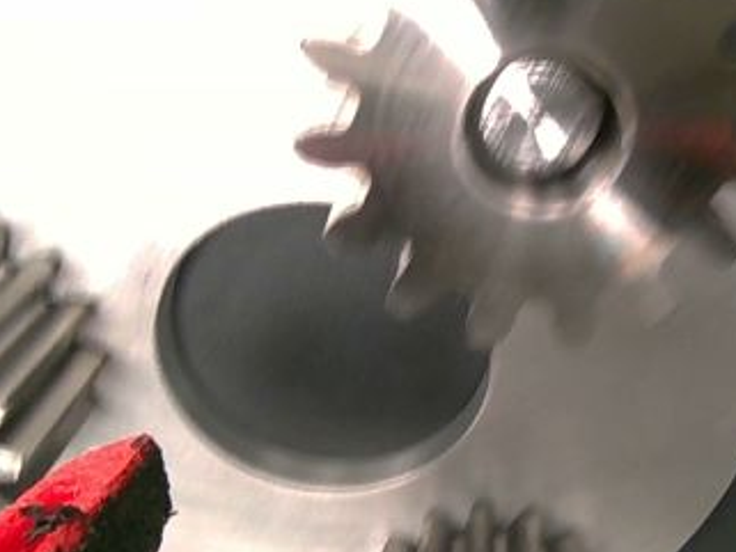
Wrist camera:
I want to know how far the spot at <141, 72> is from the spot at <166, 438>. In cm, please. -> Looks like 6.1 cm.
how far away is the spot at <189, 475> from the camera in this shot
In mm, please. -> Maybe 155 mm.
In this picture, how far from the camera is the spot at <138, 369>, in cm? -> It's roughly 14.6 cm from the lens.
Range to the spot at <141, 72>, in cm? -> That's 12.3 cm.
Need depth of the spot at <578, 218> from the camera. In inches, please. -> About 3.6 in.
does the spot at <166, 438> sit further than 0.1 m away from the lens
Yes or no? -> yes
